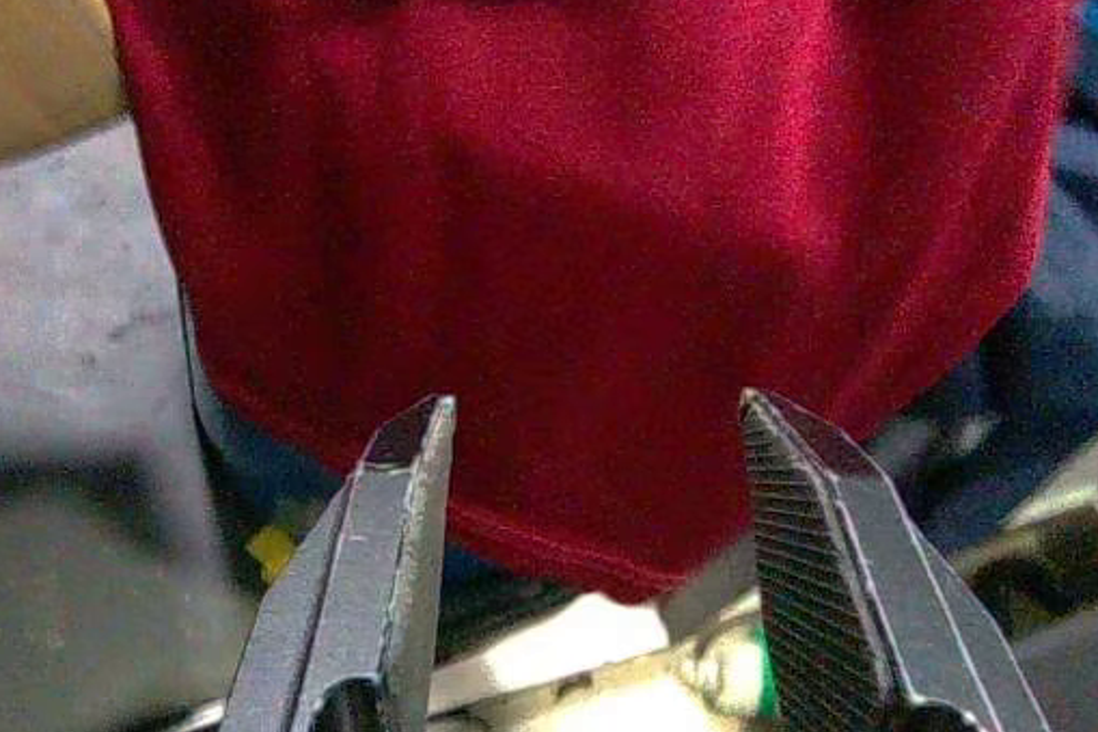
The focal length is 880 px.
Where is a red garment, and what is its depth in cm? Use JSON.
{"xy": [592, 117], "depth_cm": 14.8}
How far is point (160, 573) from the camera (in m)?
0.34
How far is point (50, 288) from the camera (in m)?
0.39
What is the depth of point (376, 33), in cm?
14.5
